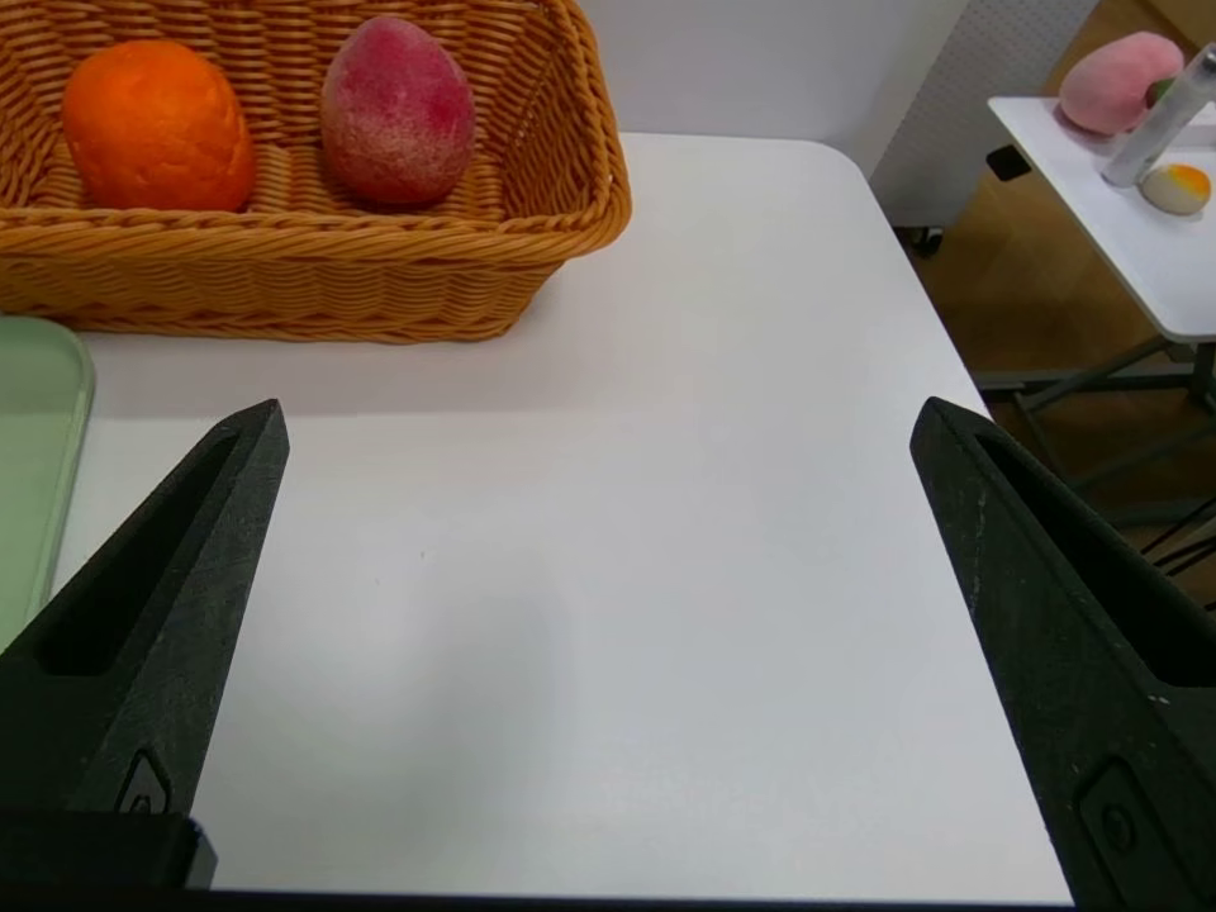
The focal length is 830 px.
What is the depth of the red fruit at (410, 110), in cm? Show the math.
True span: about 6.8 cm
Edge pixels: (322, 110), (474, 110)
Apparent span = 474 - 322 = 152 px
Depth = focal length * true span / apparent span = 830 * 6.8 / 152 = 37.1 cm
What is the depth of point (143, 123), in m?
0.32
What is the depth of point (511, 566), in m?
0.32
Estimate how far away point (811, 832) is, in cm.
27.3
